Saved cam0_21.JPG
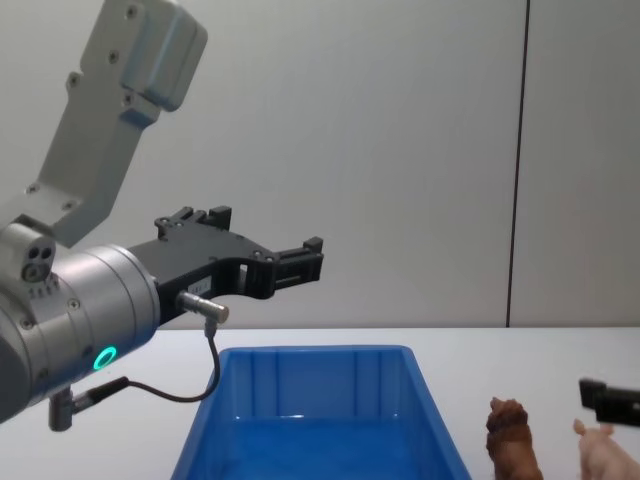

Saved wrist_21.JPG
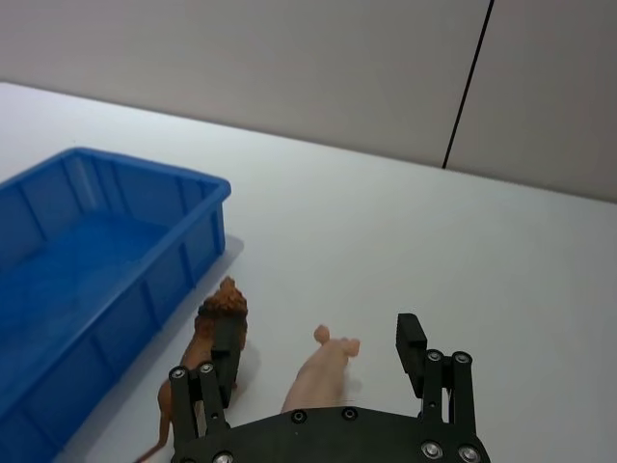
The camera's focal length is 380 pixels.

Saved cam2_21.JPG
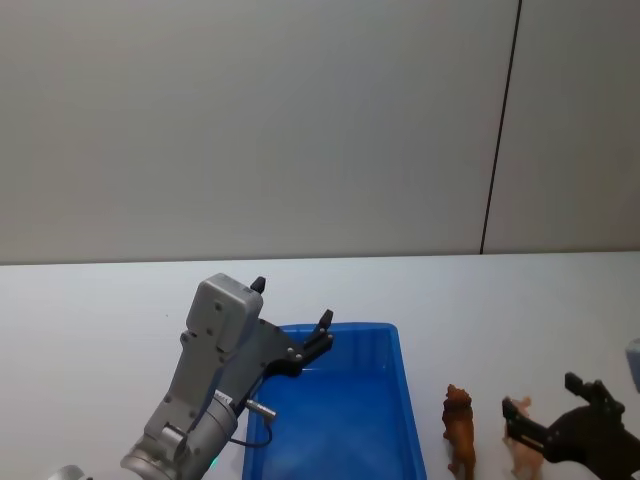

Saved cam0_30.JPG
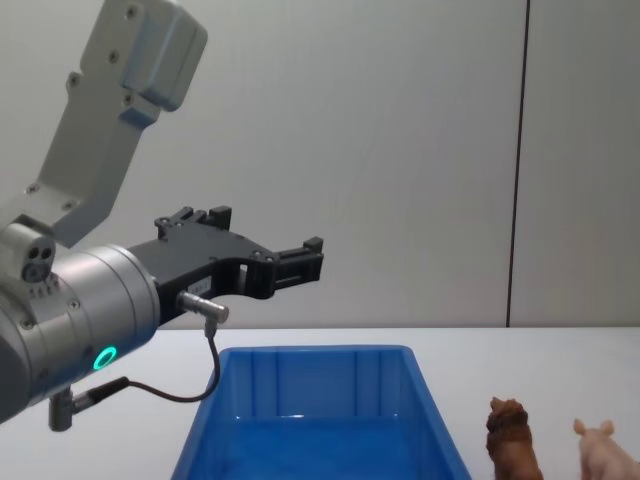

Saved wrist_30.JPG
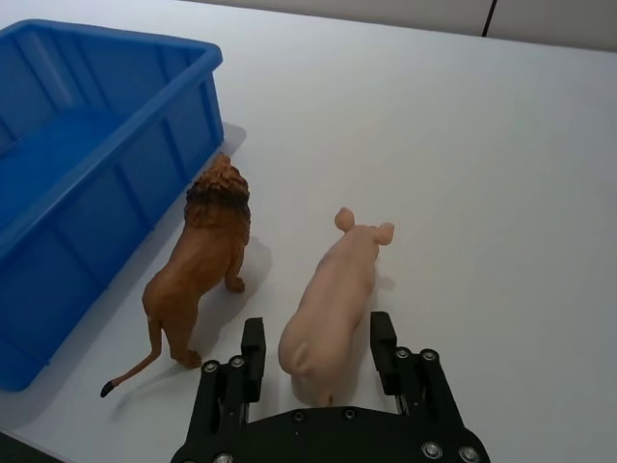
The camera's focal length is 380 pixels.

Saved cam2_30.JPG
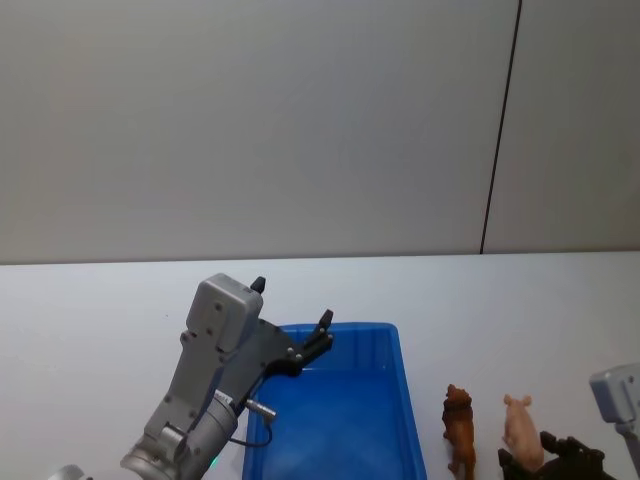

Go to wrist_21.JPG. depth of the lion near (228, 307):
23.2 cm.
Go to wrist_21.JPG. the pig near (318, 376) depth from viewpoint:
22.0 cm.
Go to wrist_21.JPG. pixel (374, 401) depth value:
25.8 cm.
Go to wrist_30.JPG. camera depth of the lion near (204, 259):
17.4 cm.
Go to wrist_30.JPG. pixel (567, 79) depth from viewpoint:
35.4 cm.
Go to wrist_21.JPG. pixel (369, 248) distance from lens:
38.3 cm.
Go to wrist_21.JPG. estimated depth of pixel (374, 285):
34.3 cm.
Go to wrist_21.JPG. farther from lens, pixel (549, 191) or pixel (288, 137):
Pixel (288, 137).
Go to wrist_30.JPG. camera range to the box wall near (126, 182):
21.2 cm.
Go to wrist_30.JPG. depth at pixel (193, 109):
25.7 cm.
